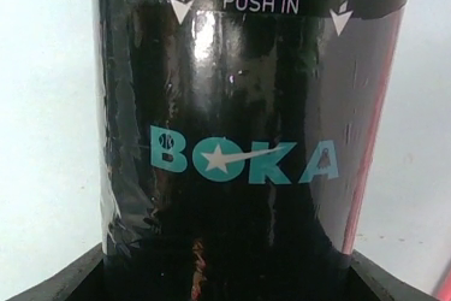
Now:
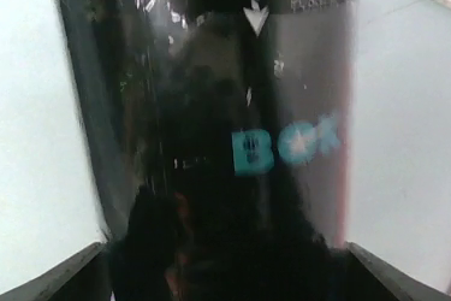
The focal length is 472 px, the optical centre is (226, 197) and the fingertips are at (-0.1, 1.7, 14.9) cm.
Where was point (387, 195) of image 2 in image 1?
[392, 158]
